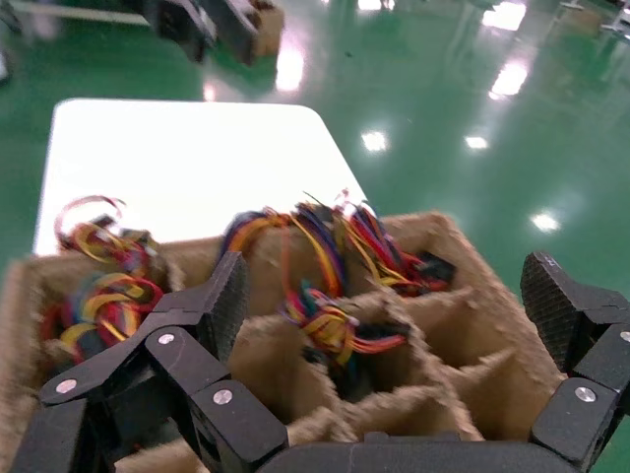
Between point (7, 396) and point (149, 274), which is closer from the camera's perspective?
point (7, 396)

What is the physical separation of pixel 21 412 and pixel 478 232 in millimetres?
1846

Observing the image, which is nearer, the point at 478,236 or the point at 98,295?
the point at 98,295

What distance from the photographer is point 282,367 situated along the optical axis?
37.9 centimetres

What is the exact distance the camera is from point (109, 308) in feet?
0.974

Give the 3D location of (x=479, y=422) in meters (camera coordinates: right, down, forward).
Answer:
(0.171, 0.193, 0.427)

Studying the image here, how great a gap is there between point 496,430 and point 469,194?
178.4 centimetres

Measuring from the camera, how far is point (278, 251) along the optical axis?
40.7 cm

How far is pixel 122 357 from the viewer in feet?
0.323

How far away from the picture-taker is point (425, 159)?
2.202 m

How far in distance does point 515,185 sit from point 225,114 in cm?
173.5

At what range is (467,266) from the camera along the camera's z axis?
426 millimetres

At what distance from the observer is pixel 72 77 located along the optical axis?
2.142m

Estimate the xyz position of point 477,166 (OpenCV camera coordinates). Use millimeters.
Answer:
(880, -381, 2250)

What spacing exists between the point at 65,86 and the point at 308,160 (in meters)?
1.686

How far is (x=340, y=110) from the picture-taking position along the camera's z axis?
238.2cm

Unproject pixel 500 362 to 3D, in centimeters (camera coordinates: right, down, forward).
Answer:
(16.4, 11.1, 36.4)

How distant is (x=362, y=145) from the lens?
2177mm

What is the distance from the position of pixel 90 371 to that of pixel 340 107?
243.7cm

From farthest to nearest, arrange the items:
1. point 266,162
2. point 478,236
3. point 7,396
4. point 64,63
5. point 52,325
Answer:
point 64,63 > point 478,236 > point 266,162 > point 52,325 > point 7,396

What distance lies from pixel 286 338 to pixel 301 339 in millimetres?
13

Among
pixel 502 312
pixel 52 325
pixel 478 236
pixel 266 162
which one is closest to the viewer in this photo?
pixel 52 325
